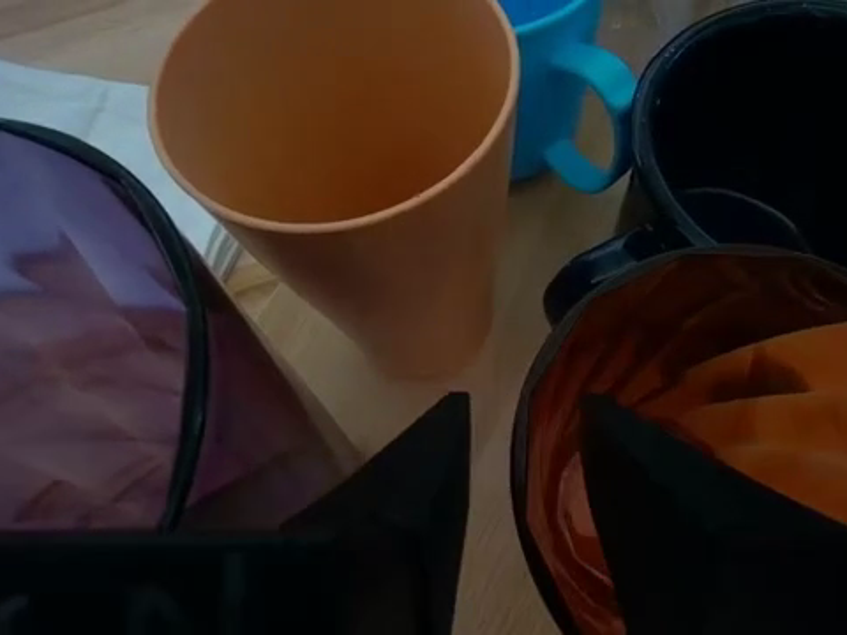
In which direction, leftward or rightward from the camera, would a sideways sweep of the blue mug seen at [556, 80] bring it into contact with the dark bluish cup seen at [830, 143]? Rightward.
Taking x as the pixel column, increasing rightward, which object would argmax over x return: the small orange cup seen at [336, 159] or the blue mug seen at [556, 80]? The blue mug.
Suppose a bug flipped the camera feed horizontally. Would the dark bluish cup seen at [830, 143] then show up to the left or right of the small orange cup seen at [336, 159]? Left.
